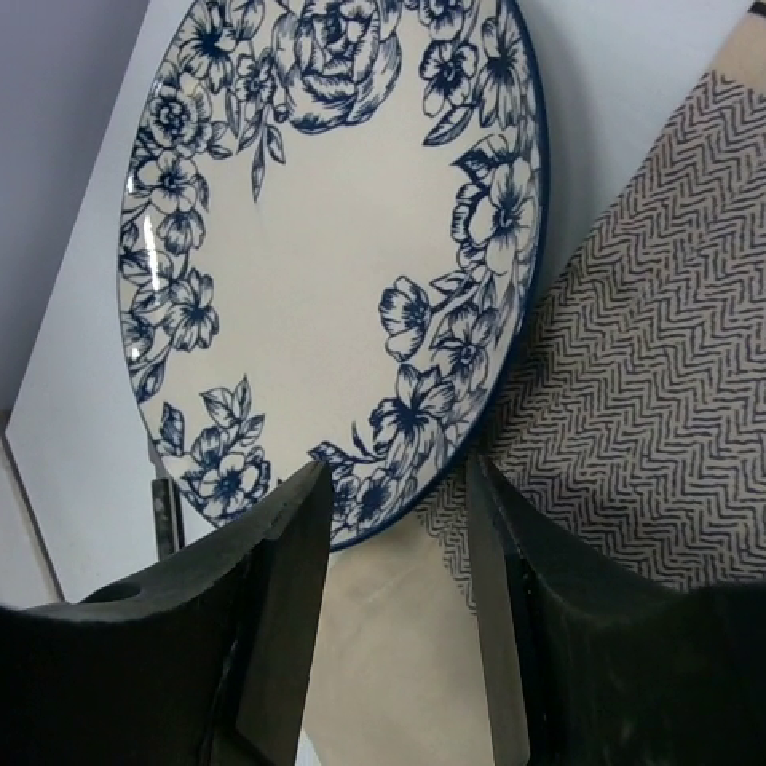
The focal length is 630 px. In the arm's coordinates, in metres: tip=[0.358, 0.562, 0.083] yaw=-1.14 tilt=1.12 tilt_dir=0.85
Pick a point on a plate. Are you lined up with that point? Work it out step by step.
Plate: pixel (329, 240)
Spot straight below the gripper: (456, 466)
Error right in the picture ≈ -0.062 m
Error up in the picture ≈ 0.078 m
Picture right, in the arm's axes = (cos(yaw), sin(yaw)) = (cos(-1.14), sin(-1.14)) = (0.418, -0.909)
Picture up, in the arm's axes = (-sin(yaw), cos(yaw)) = (0.909, 0.418)
Move = error right · picture right + error up · picture up = -0.062 · (0.418, -0.909) + 0.078 · (0.909, 0.418) = (0.045, 0.089) m
Target = tip + move = (0.358, 0.562) + (0.045, 0.089) = (0.403, 0.651) m
Distance to move = √(0.045² + 0.089²) = 0.100 m
Lined up (within 0.02 m)? 0.100 ≥ 0.02, so no
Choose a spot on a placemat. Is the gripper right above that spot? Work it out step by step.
Placemat: pixel (706, 319)
Spot straight below the gripper: (456, 466)
Error right in the picture ≈ 0.061 m
Error up in the picture ≈ 0.032 m
Picture right, in the arm's axes = (cos(yaw), sin(yaw)) = (cos(-1.14), sin(-1.14)) = (0.418, -0.909)
Picture up, in the arm's axes = (-sin(yaw), cos(yaw)) = (0.909, 0.418)
Move = error right · picture right + error up · picture up = 0.061 · (0.418, -0.909) + 0.032 · (0.909, 0.418) = (0.055, -0.042) m
Target = tip + move = (0.358, 0.562) + (0.055, -0.042) = (0.413, 0.520) m
Distance to move = √(0.055² + (-0.042)²) = 0.069 m
Lined up (within 0.02 m)? 0.069 ≥ 0.02, so no
